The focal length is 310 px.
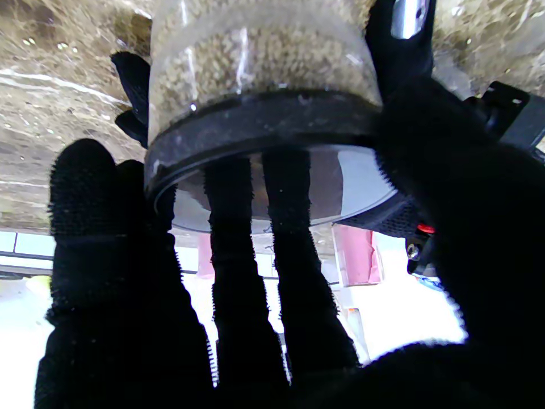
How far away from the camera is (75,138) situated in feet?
0.710

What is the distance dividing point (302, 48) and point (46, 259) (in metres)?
0.640

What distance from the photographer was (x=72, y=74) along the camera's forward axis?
15.9 cm

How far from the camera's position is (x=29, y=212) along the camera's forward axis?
0.352 meters

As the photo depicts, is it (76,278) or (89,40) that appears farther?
(89,40)

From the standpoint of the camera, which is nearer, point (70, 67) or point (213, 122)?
point (213, 122)

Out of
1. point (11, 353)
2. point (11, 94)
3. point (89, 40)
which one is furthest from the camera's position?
point (11, 353)

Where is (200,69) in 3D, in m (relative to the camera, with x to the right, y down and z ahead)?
(-0.019, -0.036, 0.081)

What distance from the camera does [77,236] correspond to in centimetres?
7.7

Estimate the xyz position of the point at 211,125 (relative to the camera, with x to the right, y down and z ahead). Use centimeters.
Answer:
(-1.5, -2.0, 7.7)

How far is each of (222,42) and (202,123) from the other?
2.2 centimetres

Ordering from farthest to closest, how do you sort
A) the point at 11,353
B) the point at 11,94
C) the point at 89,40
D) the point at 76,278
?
1. the point at 11,353
2. the point at 11,94
3. the point at 89,40
4. the point at 76,278

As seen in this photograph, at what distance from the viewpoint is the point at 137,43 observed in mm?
145

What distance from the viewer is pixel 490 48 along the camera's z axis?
17.1cm

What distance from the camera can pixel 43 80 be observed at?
16.2cm

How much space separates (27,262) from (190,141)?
2.003ft

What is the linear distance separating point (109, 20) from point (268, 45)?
98 millimetres

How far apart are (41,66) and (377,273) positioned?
39.6cm

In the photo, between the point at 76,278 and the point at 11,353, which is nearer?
the point at 76,278

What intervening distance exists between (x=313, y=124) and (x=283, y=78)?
0.047 feet

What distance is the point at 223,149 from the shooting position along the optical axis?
2.94 inches

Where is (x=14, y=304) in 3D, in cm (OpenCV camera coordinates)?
(-42.6, 16.5, 49.0)

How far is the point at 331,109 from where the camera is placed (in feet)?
0.250
